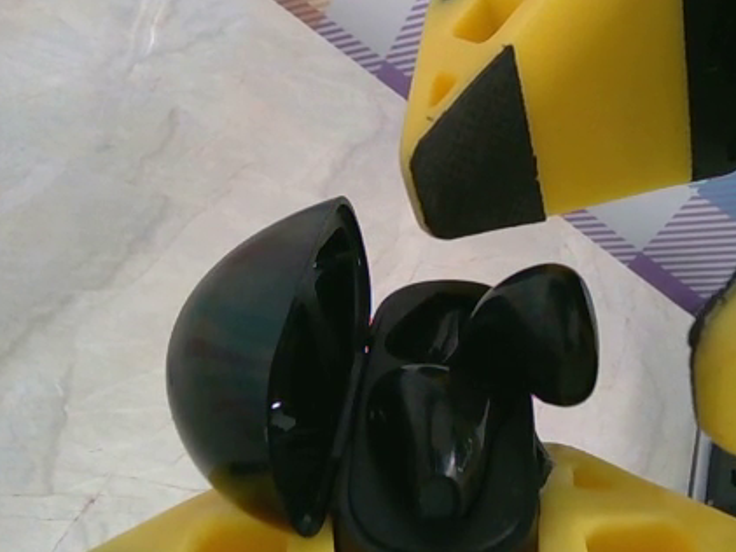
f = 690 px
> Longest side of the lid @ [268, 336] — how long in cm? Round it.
3 centimeters
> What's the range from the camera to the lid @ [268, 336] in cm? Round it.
7 centimeters
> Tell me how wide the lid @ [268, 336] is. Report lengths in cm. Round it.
2 centimeters
